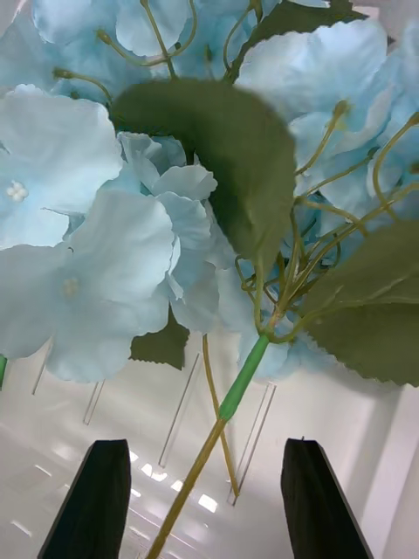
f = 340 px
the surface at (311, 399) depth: 19.6 centimetres
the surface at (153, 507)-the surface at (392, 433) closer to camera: The surface at (392, 433)
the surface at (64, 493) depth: 21.0 centimetres
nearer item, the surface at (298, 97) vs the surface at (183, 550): The surface at (298, 97)
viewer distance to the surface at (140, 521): 20.6 centimetres
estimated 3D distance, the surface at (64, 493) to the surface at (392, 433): 19.2 centimetres
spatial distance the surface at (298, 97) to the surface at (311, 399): 15.6 centimetres
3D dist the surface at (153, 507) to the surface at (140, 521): 1.1 centimetres
